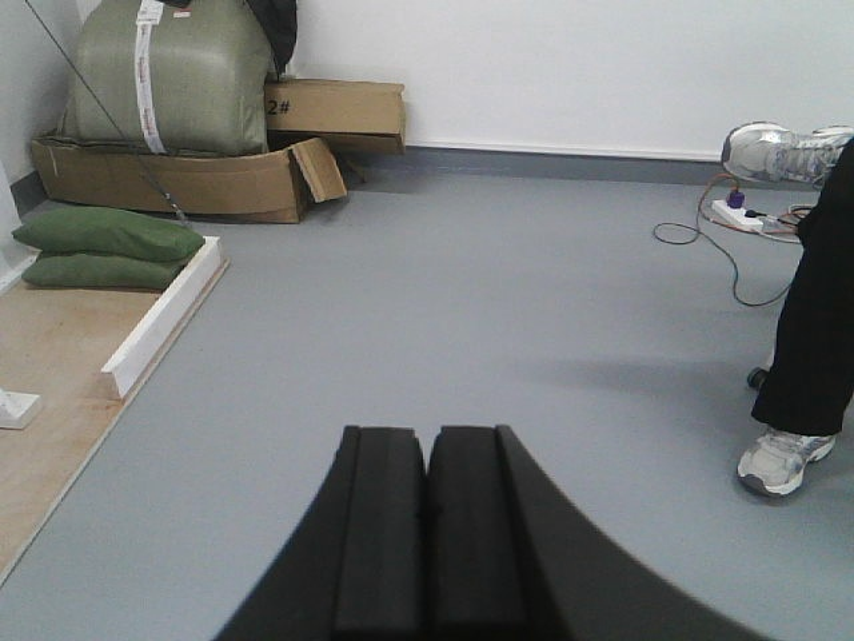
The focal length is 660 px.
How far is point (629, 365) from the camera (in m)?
1.672
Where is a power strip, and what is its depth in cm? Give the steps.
Location: (734, 217)
Opposite edges: (712, 206), (762, 228)
Size in pixels = sqrt((762 - 712)^2 + (228 - 206)^2) = 55 px
Real size: about 19.2 cm
Depth = focal length * real size / size in pixels = 660 * 19.2 / 55 = 230.4 cm
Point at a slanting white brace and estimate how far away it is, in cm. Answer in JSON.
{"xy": [24, 410], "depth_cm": 142.5}
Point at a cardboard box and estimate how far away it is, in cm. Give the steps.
Location: (360, 116)
Opposite edges: (334, 149), (337, 80)
Size in pixels = sqrt((337 - 334)^2 + (149 - 80)^2) = 69 px
Real size: about 25.5 cm
Depth = focal length * real size / size in pixels = 660 * 25.5 / 69 = 243.9 cm
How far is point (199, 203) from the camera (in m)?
2.298
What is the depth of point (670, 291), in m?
1.991
